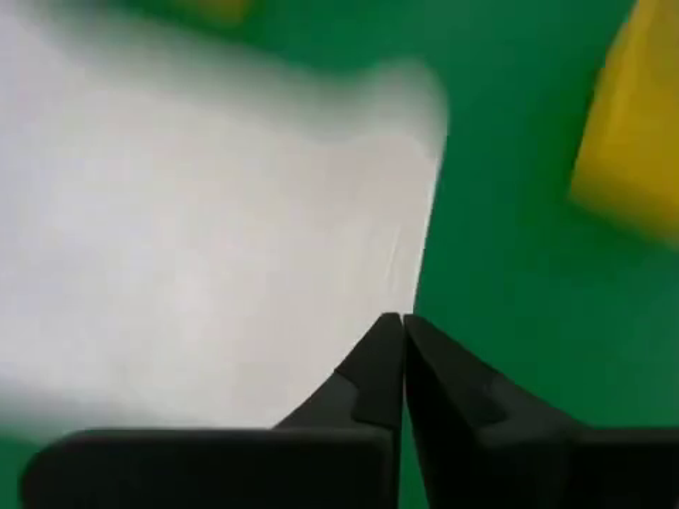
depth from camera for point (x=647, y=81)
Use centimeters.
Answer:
31.8 centimeters
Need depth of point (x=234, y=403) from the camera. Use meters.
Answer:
0.232 meters
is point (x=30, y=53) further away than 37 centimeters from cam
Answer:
nope
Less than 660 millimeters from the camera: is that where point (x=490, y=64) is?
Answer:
yep
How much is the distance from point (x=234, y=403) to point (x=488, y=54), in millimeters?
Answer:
294 millimeters
